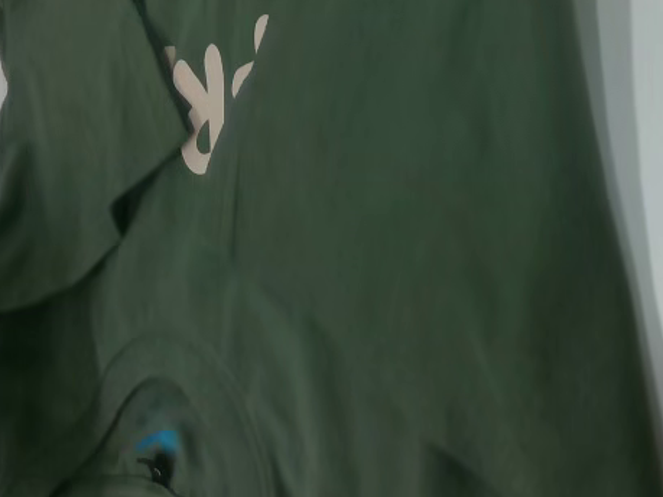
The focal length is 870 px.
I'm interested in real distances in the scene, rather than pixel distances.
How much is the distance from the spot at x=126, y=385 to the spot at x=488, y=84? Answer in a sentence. That's roughly 256 mm.
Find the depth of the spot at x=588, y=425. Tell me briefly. 214 mm, roughly.
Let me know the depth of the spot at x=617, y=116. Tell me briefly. Roughly 211 mm from the viewpoint.
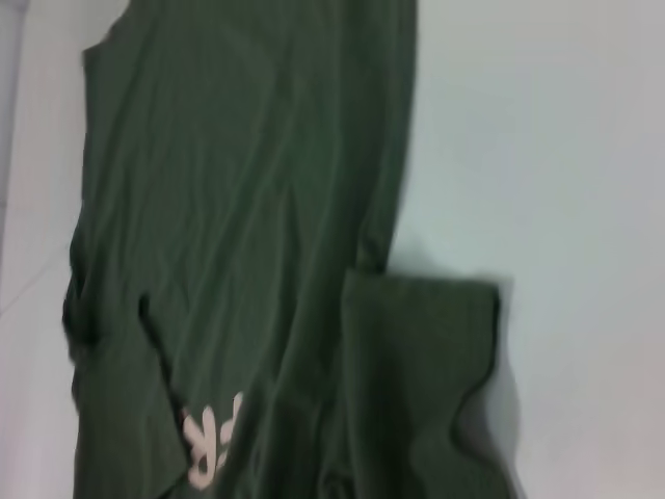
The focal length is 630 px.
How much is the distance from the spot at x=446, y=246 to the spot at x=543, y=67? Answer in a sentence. That's roughly 93 mm.
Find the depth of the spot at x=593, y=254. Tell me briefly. 251 mm, roughly.
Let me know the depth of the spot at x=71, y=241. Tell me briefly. Roughly 763 mm from the viewpoint.
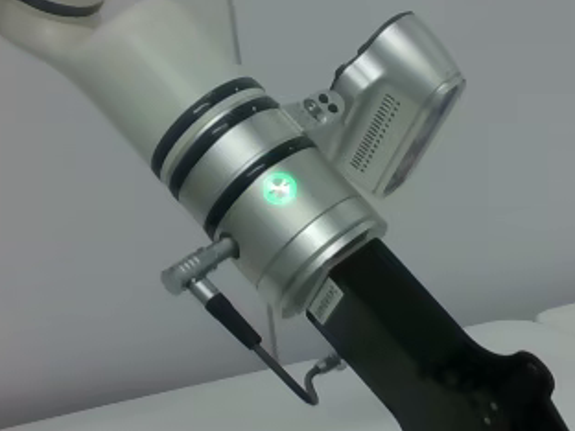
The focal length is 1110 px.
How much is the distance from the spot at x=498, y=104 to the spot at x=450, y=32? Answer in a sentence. That's roughly 77 mm.
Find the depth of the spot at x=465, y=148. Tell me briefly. 961 mm, roughly.
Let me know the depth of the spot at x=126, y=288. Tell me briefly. Roughly 887 mm from the viewpoint.
